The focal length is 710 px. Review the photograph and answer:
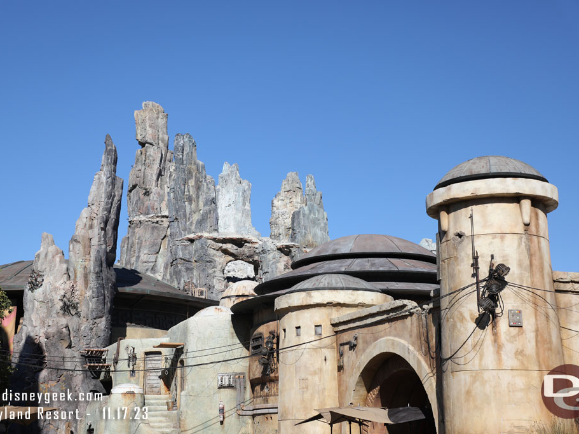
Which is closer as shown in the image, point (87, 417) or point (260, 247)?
point (87, 417)

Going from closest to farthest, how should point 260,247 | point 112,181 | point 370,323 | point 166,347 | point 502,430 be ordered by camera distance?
point 502,430, point 370,323, point 166,347, point 112,181, point 260,247

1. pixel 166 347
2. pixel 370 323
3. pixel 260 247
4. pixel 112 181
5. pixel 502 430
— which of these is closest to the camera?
pixel 502 430

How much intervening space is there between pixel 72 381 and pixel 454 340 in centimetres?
2915

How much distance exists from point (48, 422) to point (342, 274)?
21998mm

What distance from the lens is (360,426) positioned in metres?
21.0

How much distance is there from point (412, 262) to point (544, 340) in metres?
15.3

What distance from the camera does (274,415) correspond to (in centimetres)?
2834

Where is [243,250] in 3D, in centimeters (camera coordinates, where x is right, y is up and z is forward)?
(-481, -354, 7449)

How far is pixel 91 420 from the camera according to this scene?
119 ft

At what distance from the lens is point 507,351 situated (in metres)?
15.7

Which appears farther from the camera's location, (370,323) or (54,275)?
(54,275)

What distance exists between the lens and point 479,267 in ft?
53.3

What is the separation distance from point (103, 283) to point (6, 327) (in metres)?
6.67

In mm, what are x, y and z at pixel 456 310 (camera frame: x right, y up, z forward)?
(3882, -2180, 16633)

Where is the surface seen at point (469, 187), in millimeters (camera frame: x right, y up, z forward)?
(4197, 697, 16654)

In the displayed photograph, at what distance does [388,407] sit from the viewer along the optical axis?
21.5 meters

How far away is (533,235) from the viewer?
53.8 ft

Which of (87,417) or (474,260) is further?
(87,417)

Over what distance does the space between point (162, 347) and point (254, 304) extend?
945 cm

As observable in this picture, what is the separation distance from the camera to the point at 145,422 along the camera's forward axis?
1306 inches

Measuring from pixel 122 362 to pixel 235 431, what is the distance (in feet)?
33.9

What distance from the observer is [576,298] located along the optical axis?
17076 mm
